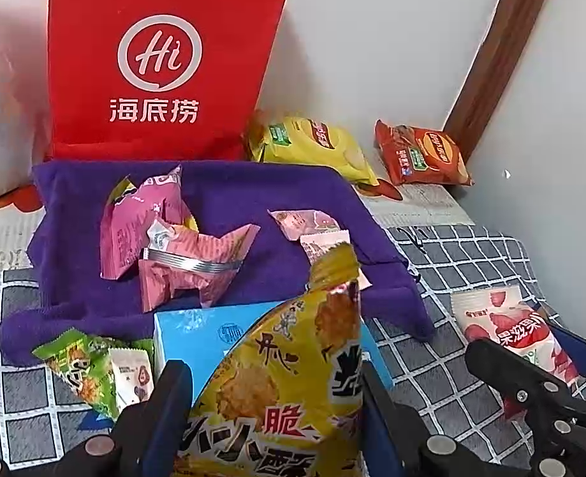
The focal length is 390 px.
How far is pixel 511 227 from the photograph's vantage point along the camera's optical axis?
65.6 cm

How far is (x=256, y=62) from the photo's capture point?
0.384 m

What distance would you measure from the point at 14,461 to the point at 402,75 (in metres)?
0.718

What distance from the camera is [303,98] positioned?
58.0cm

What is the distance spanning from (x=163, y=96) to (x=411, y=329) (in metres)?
0.348

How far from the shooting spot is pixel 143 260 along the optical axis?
298 mm

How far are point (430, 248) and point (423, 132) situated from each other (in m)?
0.271

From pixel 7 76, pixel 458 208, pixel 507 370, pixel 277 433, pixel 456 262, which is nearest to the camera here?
pixel 277 433

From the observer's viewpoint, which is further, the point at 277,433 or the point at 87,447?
the point at 277,433

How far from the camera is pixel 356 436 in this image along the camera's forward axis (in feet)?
0.316

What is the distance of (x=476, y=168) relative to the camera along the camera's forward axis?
2.383 ft

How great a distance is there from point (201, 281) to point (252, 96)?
0.228 metres

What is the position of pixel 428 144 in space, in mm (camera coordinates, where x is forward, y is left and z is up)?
(649, -239, 167)

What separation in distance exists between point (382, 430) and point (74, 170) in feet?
1.270

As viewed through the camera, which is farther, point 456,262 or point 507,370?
point 456,262

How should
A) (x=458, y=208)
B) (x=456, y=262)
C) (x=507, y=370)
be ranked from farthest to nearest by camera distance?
(x=458, y=208), (x=456, y=262), (x=507, y=370)

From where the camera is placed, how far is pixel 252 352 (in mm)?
95

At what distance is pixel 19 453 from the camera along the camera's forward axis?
0.185 m

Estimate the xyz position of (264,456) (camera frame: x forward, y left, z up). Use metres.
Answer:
(0.096, 0.007, -0.060)

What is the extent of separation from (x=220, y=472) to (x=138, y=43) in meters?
0.368

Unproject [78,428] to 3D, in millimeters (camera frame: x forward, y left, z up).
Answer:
(216, 147, -128)

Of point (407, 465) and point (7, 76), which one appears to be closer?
point (407, 465)

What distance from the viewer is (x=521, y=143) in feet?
2.042
